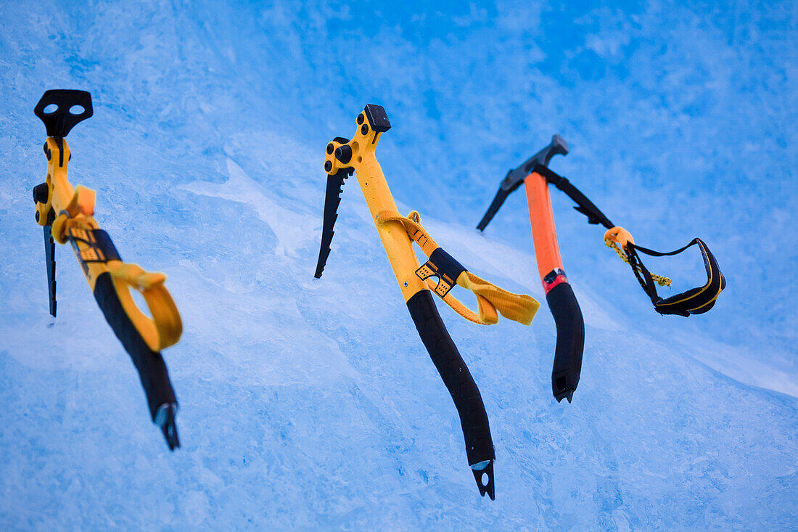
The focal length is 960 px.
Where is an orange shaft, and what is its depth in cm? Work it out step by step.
Pixel: (543, 231)
Opposite edges: (533, 172), (552, 287)
Size in the image = √((552 - 533)² + (287 - 172)²) = 117 px
Physical size ≈ 18.6 cm
Depth = focal length · physical size / size in the image = 960 · 18.6 / 117 = 152.6 cm
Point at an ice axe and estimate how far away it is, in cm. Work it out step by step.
Pixel: (548, 264)
Opposite edges: (527, 159), (569, 401)
Size in the image = √((569 - 527)² + (401 - 159)²) = 246 px
Physical size ≈ 37.6 cm
Depth = focal length · physical size / size in the image = 960 · 37.6 / 246 = 146.7 cm
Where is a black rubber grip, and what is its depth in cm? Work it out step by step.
Pixel: (453, 376)
Opposite edges: (418, 293), (490, 459)
Size in the image = √((490 - 418)² + (459 - 293)²) = 181 px
Physical size ≈ 22.6 cm
Depth = focal length · physical size / size in the image = 960 · 22.6 / 181 = 119.9 cm
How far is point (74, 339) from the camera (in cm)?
124.7
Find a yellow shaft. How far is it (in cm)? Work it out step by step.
Pixel: (380, 205)
Opposite edges: (359, 117), (415, 292)
Size in the image = √((415 - 359)² + (292 - 117)²) = 184 px
Physical size ≈ 26.3 cm
Depth = focal length · physical size / size in the image = 960 · 26.3 / 184 = 137.2 cm
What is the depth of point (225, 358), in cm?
129.0
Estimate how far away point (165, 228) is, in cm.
149.0
